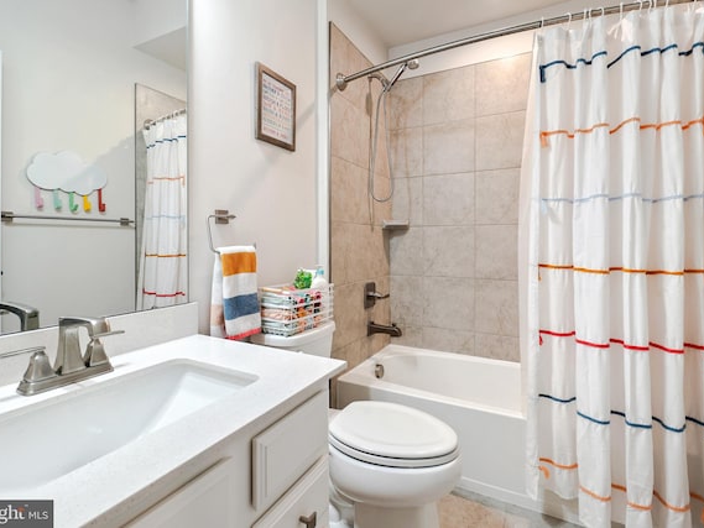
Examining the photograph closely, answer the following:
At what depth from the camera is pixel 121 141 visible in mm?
988

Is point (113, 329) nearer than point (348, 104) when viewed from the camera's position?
Yes

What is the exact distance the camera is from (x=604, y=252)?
130 cm

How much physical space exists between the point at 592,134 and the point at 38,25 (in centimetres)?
172

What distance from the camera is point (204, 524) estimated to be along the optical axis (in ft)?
1.82

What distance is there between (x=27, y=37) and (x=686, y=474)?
2.33 meters

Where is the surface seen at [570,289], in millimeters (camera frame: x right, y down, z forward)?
(900, 106, 1418)

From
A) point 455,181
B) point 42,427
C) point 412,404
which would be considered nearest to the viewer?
point 42,427

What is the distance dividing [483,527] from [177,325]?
4.80 ft

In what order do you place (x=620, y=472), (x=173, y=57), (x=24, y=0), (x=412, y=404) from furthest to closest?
(x=412, y=404), (x=620, y=472), (x=173, y=57), (x=24, y=0)

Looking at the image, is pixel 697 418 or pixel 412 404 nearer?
pixel 697 418

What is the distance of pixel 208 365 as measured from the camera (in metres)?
0.89

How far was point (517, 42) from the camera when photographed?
208 cm

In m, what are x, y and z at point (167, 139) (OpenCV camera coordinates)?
(-0.57, -0.39, 1.11)

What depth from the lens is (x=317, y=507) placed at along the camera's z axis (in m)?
0.83

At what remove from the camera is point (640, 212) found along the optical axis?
1.25 metres

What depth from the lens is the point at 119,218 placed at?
3.30 ft

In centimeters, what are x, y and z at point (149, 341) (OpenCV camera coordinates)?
(-59, 23, 105)

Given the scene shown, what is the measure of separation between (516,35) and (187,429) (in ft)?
8.36

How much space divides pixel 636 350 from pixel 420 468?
0.90 metres

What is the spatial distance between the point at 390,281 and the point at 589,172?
1.45 m

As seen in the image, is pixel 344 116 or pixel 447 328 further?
pixel 447 328

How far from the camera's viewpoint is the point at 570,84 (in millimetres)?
1420
